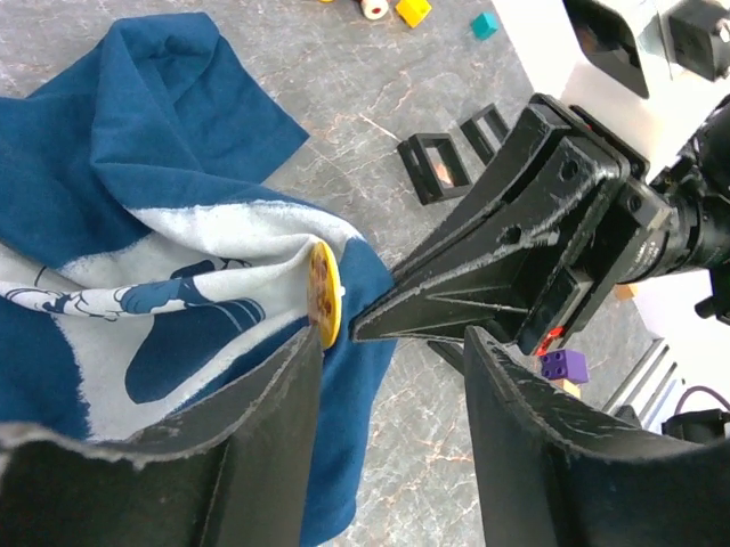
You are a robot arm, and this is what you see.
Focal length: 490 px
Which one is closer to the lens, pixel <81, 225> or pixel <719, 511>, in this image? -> pixel <719, 511>
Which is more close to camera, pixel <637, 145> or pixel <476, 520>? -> pixel <637, 145>
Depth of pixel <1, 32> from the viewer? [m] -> 0.316
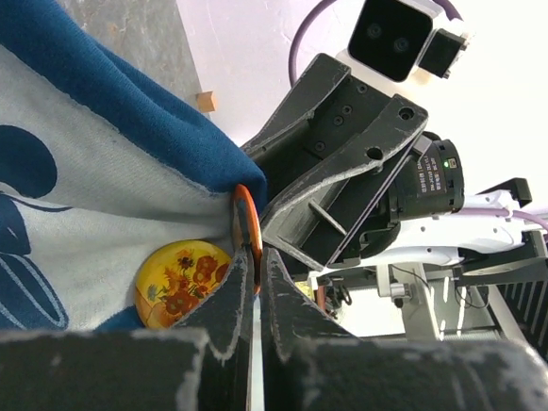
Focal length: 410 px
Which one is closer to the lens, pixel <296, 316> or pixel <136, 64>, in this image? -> pixel <296, 316>
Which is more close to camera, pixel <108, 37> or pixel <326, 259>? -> pixel <326, 259>
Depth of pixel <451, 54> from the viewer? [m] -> 0.230
